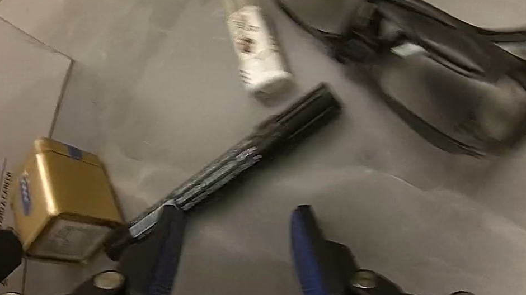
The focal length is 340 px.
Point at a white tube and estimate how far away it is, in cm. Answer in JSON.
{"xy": [253, 38], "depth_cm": 15.2}
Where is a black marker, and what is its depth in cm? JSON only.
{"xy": [236, 161], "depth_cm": 13.7}
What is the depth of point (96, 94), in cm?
22.6
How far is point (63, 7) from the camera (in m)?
0.327
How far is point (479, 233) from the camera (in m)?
0.089
